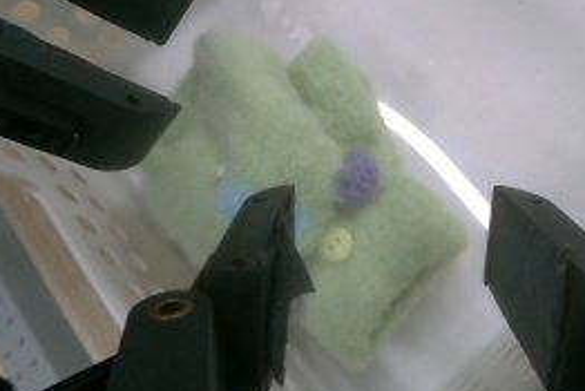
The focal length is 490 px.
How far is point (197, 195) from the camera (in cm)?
14.8
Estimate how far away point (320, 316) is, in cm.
15.0
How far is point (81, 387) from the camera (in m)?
0.06
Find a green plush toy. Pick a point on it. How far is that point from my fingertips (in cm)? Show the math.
Where the fingertips would meet: pixel (385, 218), depth ≈ 11.2 cm
Green plush toy: pixel (280, 126), depth ≈ 13.5 cm
Ahead = object depth − fingertip depth = 13.5 − 11.2 = 2.3 cm
Right of the fingertips ≈ -2.7 cm
Down from the fingertips ≈ -2.4 cm
Distance = √(ahead² + right² + down²) = √(2.3² + (-2.7)² + (-2.4)²) = 4.3 cm
